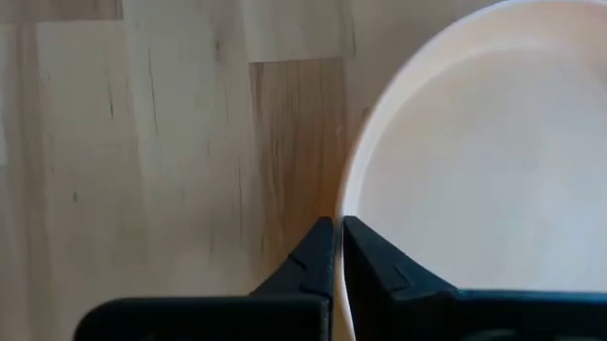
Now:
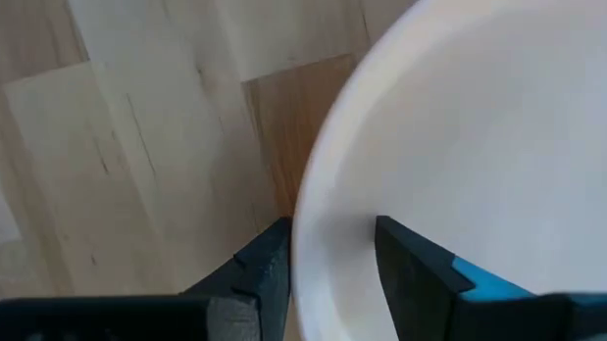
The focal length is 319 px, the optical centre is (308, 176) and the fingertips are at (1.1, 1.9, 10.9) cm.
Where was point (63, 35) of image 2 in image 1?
out of view
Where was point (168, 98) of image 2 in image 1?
[184, 63]
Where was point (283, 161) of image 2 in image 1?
[273, 138]
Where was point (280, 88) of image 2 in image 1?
[280, 75]
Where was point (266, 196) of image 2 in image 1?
[252, 163]
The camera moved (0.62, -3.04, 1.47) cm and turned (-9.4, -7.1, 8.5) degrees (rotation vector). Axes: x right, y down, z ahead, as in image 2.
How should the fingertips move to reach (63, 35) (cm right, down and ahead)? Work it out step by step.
Match in image 1: out of view, so can't triangulate
Depth ≈ 9.9 cm
Right of the camera ≈ -7.8 cm
Down from the camera ≈ -4.4 cm
Offset = (right, down, depth) − fingertips = (-7.8, -4.4, 9.9) − (1.1, 1.9, 10.9) = (-8.9, -6.3, -1.0) cm
Would the fingertips close on that exact spot? no
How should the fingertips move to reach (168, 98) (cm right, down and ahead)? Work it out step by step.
Match in image 1: (184, 63)
Lens distortion: small
Corrected for the turn = (184, 63) rotated by (9.4, 7.1, -8.5) degrees = (201, 25)
Disparity in y = 25 − 98 = -73 px
Pixels from centre = 25 − 176 = -151 px
Depth = (focal length × move down − pixels from centre × move ahead) ÷ disparity = (319 × (-3.04) − (-151) × 1.47) ÷ (-73) = (-969.76 − (-221.97)) ÷ (-73) = -747.79 ÷ (-73) = 10.2 cm
Right of the camera = (x − centre x) × depth ÷ focal length = (168 − 308) × 10.2 ÷ 319 = -4.5 cm
Down from the camera = (y − centre y) × depth ÷ focal length = (98 − 176) × 10.2 ÷ 319 = -2.5 cm
Offset = (right, down, depth) − fingertips = (-4.5, -2.5, 10.2) − (1.1, 1.9, 10.9) = (-5.6, -4.4, -0.7) cm
Would the fingertips close on that exact spot? no
